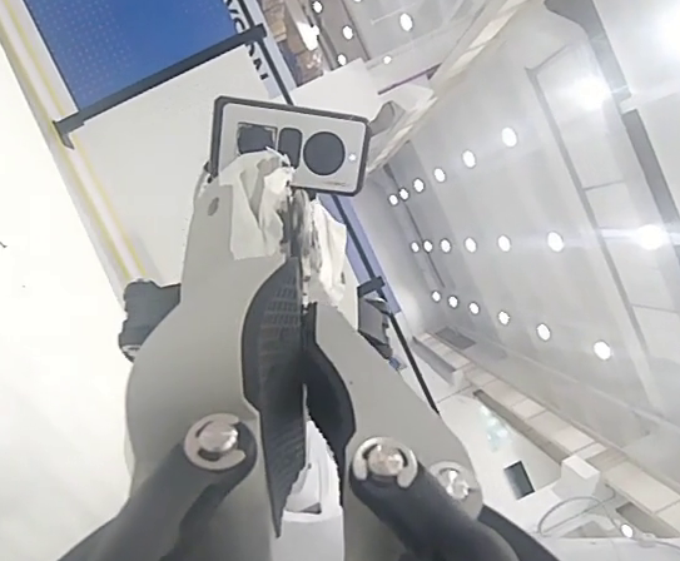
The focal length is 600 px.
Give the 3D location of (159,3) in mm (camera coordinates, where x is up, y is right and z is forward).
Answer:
(1417, -922, 3085)

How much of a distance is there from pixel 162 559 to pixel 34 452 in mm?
379

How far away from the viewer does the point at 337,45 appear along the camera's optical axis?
282.01 inches

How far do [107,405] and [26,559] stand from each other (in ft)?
0.748

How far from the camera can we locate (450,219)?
7.359 m

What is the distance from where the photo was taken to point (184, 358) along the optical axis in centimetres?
11.1

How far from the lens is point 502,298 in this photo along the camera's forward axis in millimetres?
7276

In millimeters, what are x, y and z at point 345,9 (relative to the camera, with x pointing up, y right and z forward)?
(3159, 57, 7124)

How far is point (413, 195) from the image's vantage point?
7335mm

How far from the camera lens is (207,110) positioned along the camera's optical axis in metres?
3.163

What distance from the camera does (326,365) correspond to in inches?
4.80

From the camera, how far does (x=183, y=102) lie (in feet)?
10.338

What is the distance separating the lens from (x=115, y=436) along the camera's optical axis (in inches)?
21.60

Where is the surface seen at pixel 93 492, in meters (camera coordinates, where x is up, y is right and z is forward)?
(-0.168, -0.196, 0.459)

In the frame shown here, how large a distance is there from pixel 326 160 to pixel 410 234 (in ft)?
23.399
